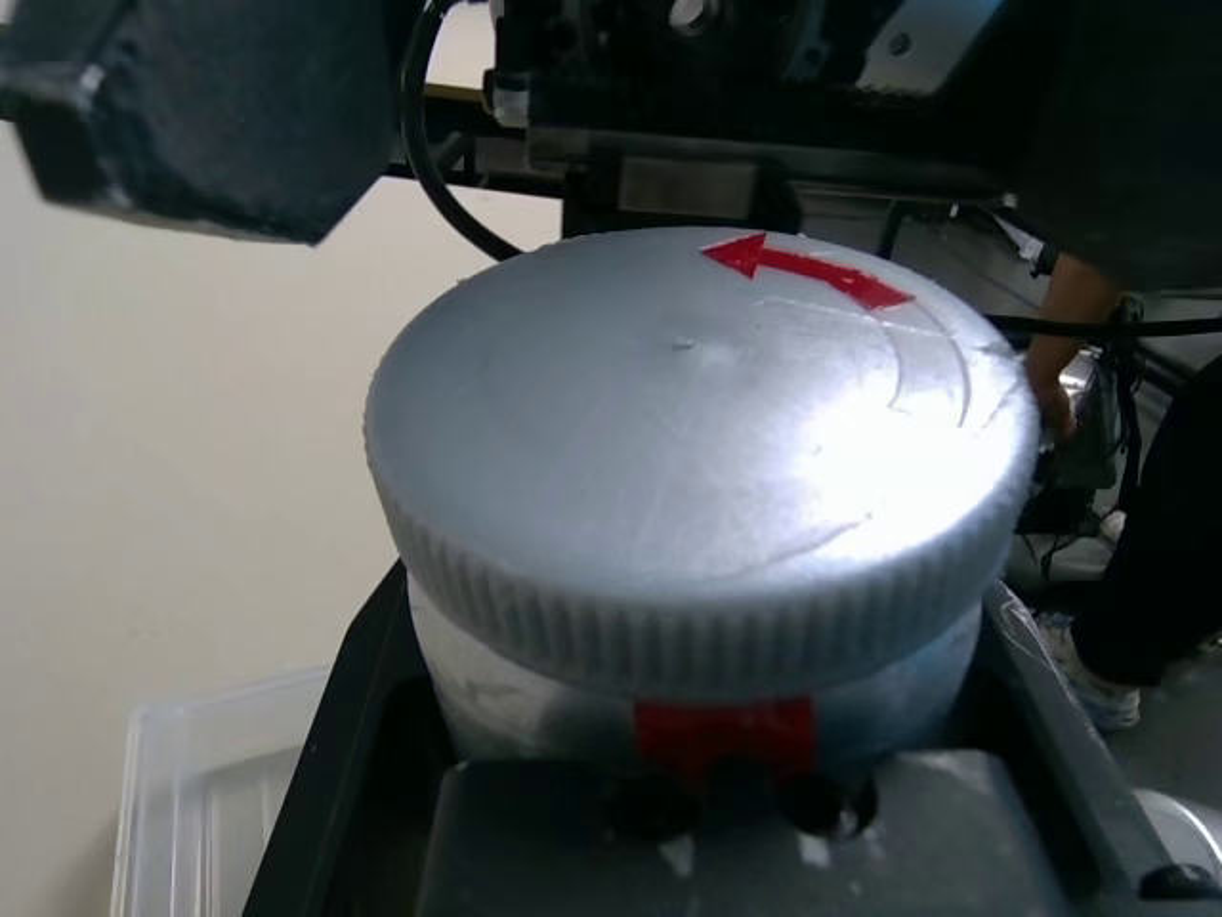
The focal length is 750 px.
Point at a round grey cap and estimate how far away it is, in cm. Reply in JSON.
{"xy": [684, 463], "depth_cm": 6.4}
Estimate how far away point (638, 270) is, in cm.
8.8
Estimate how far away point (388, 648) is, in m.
0.09
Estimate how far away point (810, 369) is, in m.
0.07
